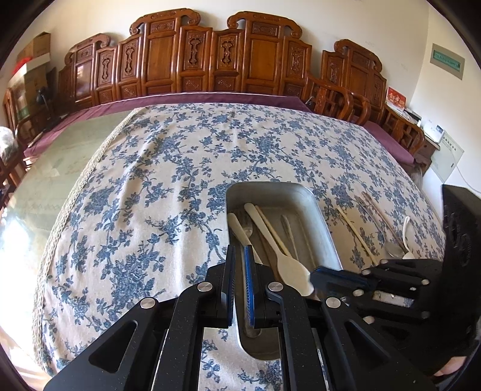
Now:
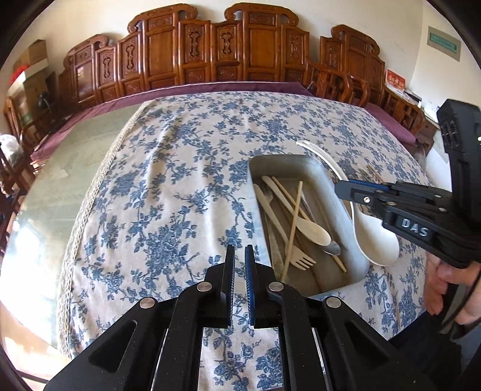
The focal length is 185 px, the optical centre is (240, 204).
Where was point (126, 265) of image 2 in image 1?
[92, 292]
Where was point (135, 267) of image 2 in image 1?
[100, 296]
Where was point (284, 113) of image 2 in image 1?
[278, 130]
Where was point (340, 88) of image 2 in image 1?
[340, 105]
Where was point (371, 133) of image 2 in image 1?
[370, 155]
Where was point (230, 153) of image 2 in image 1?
[212, 174]
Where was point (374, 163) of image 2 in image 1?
[371, 188]
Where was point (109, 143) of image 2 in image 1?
[93, 151]
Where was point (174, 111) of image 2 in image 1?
[161, 121]
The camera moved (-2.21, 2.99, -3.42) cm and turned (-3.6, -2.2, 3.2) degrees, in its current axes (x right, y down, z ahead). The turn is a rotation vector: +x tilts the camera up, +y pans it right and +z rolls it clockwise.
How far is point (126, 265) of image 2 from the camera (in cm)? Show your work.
In image 1: (92, 292)
Lens distortion: too large to triangulate
Depth by eye ≈ 21.2 cm
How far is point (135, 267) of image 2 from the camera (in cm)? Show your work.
In image 1: (100, 296)
Lens distortion: too large to triangulate
Depth by eye ≈ 21.1 cm
